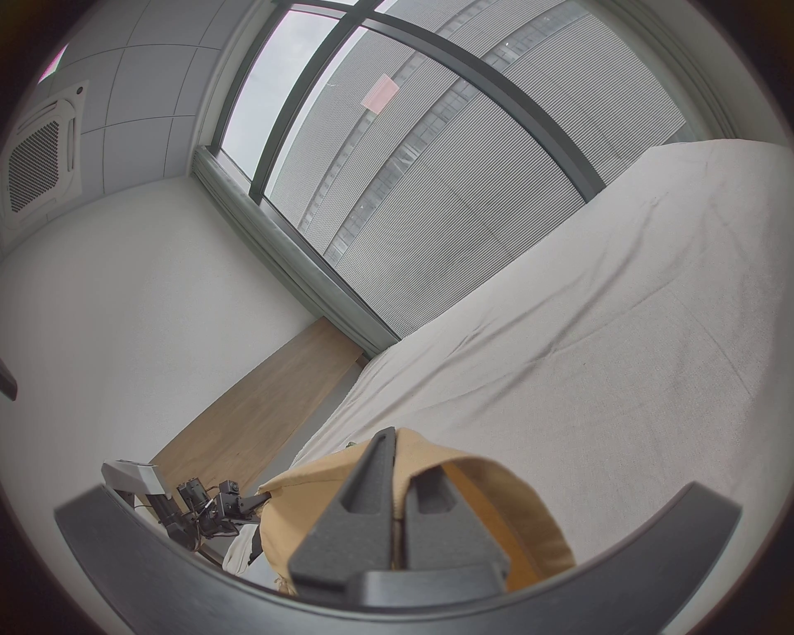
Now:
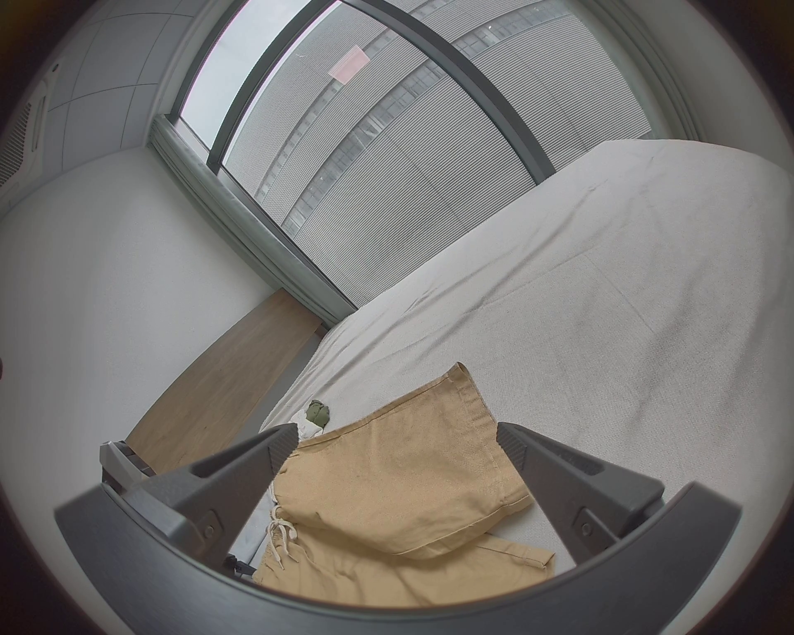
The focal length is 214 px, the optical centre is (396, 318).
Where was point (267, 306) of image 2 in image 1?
[308, 335]
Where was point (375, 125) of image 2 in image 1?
[410, 153]
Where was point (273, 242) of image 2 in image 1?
[315, 271]
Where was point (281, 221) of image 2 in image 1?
[323, 250]
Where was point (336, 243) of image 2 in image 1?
[377, 272]
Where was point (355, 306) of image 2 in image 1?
[397, 337]
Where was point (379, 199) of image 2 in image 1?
[421, 227]
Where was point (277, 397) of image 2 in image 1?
[314, 428]
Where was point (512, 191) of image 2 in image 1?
[560, 211]
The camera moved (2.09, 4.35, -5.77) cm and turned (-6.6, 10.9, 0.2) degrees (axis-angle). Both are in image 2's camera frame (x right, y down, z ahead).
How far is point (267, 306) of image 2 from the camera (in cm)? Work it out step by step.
Same point in image 1: (308, 335)
Lens distortion: too large to triangulate
Depth ≈ 126.3 cm
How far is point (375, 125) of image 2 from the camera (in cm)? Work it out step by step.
Same point in image 1: (410, 153)
Lens distortion: too large to triangulate
Depth ≈ 88.8 cm
